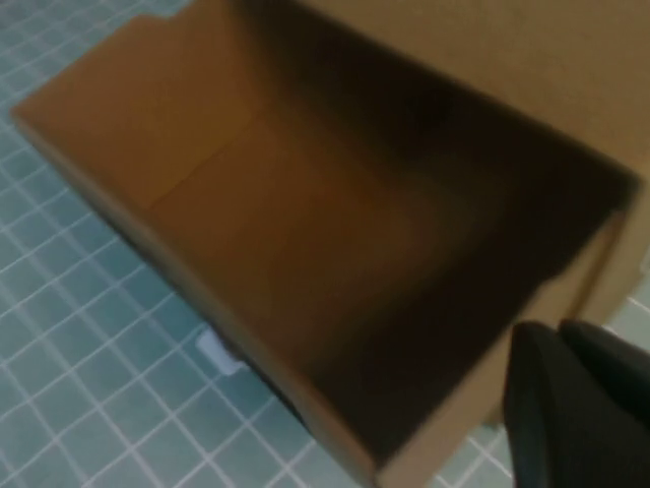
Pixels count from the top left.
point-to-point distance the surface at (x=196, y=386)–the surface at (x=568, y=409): 17.9 inches
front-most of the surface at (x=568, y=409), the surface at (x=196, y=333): the surface at (x=568, y=409)
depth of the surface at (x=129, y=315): 21.2 inches
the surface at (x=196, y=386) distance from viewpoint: 19.5 inches
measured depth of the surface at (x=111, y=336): 20.7 inches
